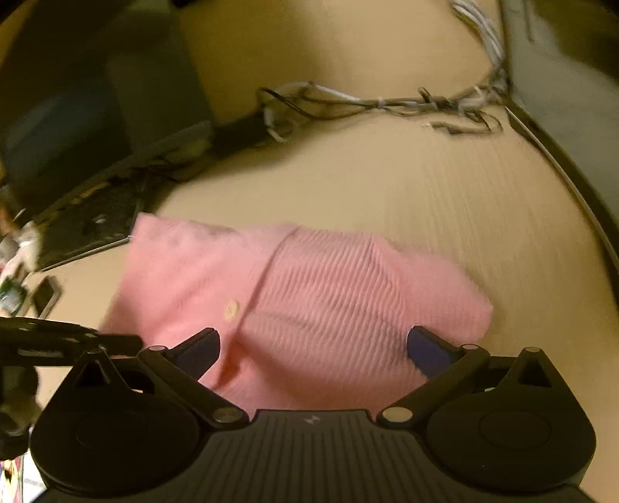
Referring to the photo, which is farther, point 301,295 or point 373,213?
point 373,213

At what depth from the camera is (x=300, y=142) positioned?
1.439ft

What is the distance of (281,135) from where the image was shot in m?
0.452

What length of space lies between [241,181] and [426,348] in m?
0.363

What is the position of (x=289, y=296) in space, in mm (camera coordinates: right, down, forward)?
(-13, 19, 146)

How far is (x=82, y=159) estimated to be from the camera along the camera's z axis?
0.361 metres

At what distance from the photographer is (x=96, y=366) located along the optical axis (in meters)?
0.064

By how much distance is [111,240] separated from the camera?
0.384m

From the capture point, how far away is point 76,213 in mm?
456

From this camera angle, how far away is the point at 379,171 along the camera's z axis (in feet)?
1.035

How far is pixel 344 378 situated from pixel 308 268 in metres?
0.059

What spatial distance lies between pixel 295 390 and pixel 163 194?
470 mm

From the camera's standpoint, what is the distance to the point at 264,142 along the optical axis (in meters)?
0.470

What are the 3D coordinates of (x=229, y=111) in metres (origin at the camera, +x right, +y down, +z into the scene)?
(-0.162, -0.278, 0.474)

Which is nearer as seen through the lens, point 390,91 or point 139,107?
point 139,107

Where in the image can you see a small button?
(231, 308)

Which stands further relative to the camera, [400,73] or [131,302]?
[400,73]

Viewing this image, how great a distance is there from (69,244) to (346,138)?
1.856 feet
